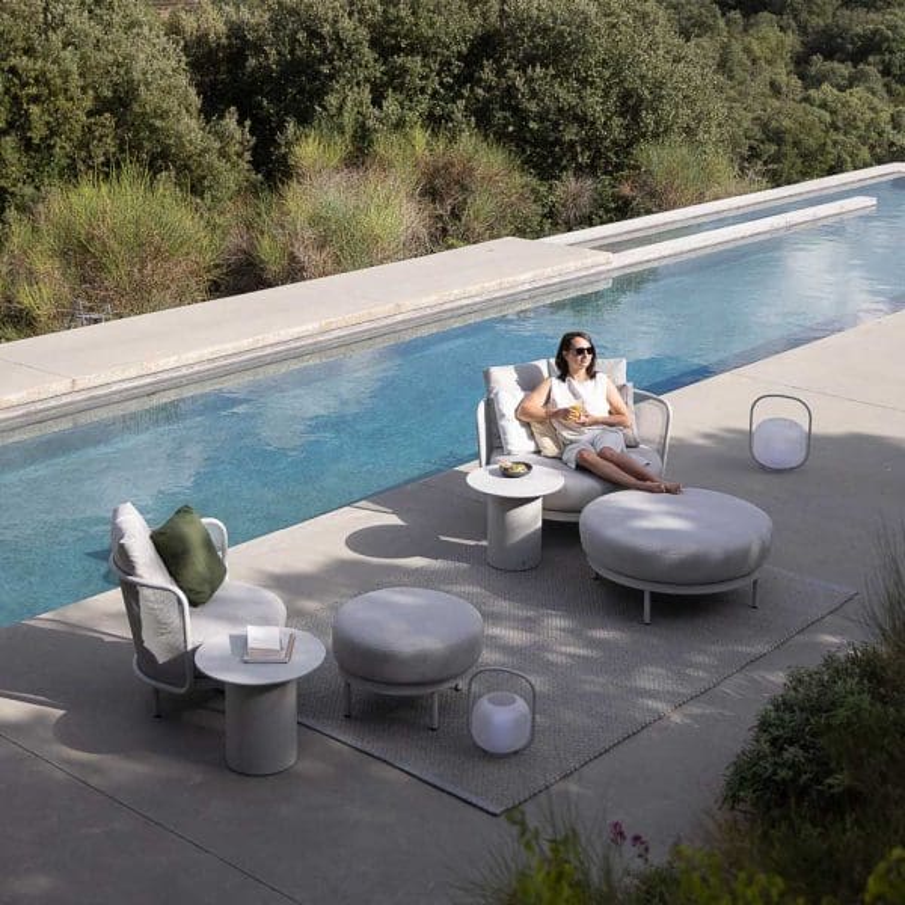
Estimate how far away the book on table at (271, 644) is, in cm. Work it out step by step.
Opposite edges: (244, 644), (294, 644)
True span ≈ 18.2 cm
Span in pixels = 294 − 244 = 50 px
Focal length ≈ 1460 px
Depth = focal length × true span / span in pixels = 1460 × 18.2 / 50 = 531.4 cm
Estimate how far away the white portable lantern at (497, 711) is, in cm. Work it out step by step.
Opposite edges: (501, 666), (501, 756)
True span ≈ 33.2 cm
Span in pixels = 756 − 666 = 90 px
Depth = focal length × true span / span in pixels = 1460 × 33.2 / 90 = 538.6 cm
